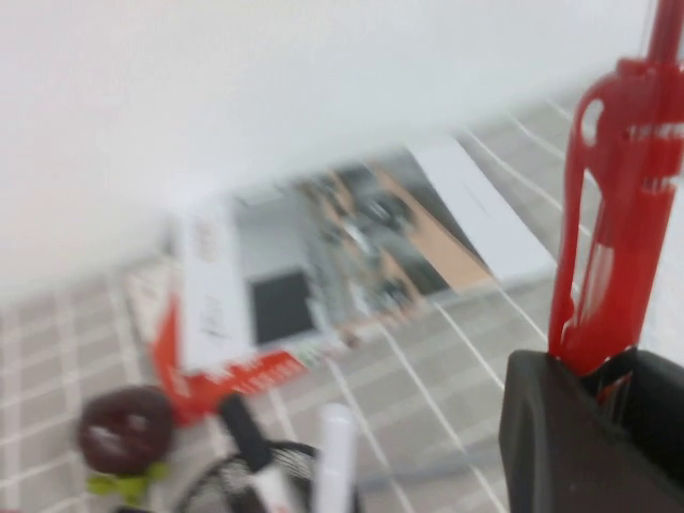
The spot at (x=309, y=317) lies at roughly 51.7 centimetres from the camera.
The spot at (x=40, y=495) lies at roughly 46.0 centimetres from the camera.
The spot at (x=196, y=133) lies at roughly 57.4 centimetres from the camera.
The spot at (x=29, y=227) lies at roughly 57.7 centimetres from the camera.
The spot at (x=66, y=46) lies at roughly 49.2 centimetres from the camera.
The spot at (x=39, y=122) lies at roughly 52.1 centimetres from the camera.
